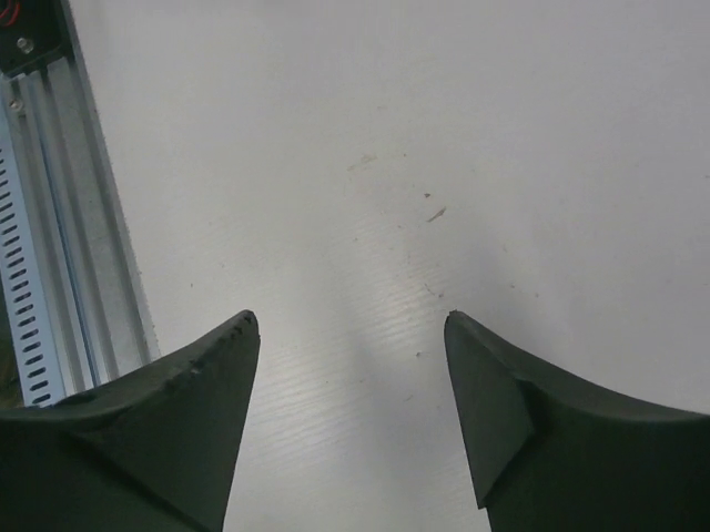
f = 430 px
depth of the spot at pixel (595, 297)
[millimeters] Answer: 278
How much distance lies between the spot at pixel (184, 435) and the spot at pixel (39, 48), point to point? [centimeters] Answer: 47.3
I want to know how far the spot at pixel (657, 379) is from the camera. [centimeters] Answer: 26.4
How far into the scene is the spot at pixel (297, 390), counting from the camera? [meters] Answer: 0.305
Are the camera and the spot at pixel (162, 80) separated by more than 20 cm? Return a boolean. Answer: True
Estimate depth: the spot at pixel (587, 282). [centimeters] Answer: 28.0
